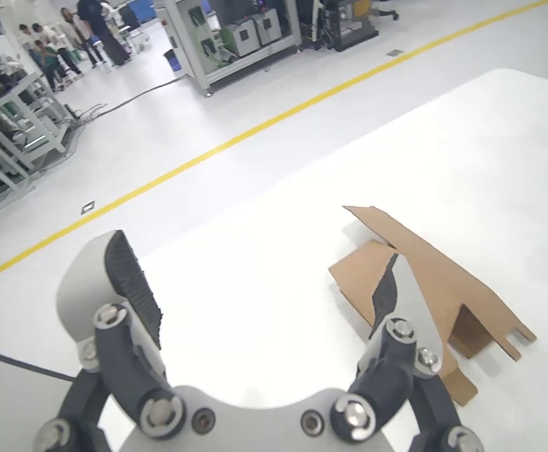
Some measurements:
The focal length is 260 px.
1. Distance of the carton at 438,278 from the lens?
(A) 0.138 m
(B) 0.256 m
B
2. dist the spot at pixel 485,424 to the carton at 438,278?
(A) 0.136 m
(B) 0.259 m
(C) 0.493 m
A
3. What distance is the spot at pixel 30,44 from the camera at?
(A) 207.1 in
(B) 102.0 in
A
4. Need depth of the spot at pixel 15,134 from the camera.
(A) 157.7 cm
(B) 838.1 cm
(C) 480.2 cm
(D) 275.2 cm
D
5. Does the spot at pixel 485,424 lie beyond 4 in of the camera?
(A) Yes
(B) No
A
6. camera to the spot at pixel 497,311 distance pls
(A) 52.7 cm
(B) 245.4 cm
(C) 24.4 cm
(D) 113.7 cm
C
